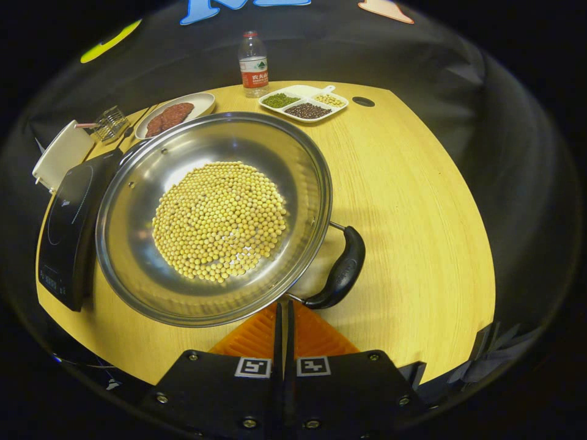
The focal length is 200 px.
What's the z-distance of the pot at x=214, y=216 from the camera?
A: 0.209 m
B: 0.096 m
A: 0.209 m
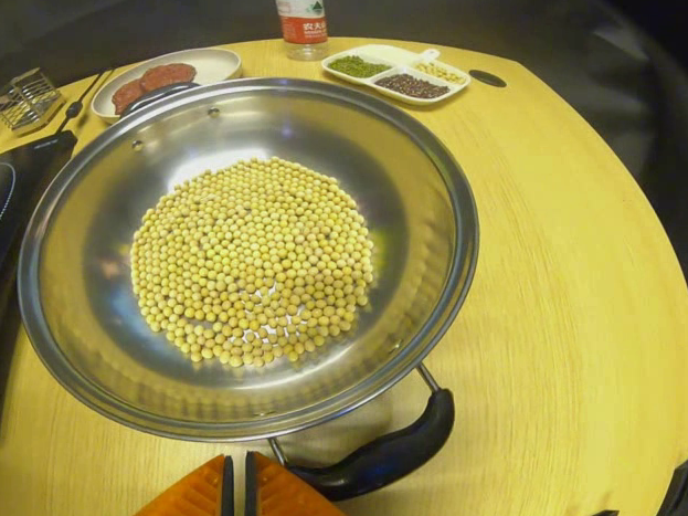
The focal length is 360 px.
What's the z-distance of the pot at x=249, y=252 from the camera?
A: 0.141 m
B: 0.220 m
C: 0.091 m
B: 0.220 m
